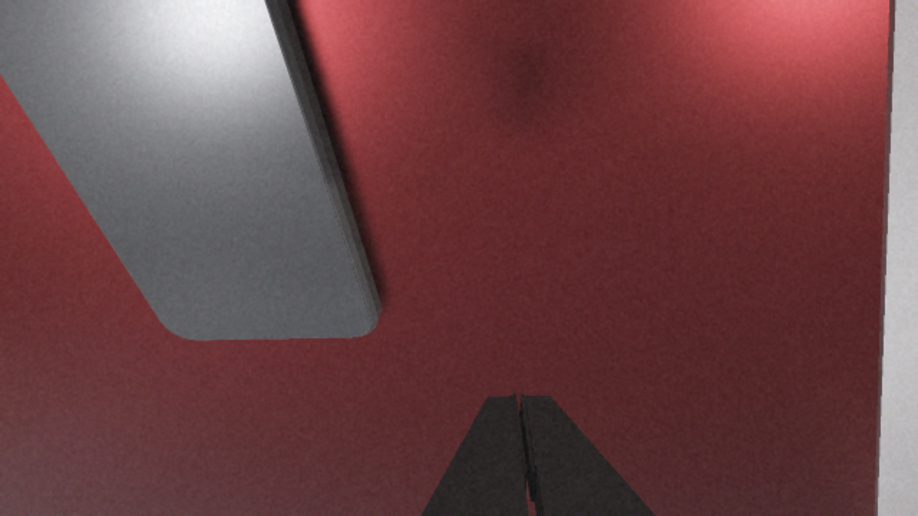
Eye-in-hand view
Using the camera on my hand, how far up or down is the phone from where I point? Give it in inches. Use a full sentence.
In the eye-in-hand camera, the up/down gap between the gripper's aim and the phone is 1.3 in up.
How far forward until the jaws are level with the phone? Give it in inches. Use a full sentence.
Depth-wise, along the approach, the phone lies in front of the fingers by 2.3 in.
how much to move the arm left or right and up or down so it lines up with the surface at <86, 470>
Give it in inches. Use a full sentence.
To point right at the surface at <86, 470>, I need to shift 7.7 in to the left and 5.7 in down.
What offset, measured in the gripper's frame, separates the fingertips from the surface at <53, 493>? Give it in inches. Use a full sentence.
To land the fingertips on the surface at <53, 493>, translate the gripper 8.9 in to the left, 6.7 in down and 5.2 in forward.
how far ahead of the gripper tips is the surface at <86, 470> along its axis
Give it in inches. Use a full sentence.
Moving straight along its axis, the tool tip reaches the level of the surface at <86, 470> after 4.8 in.
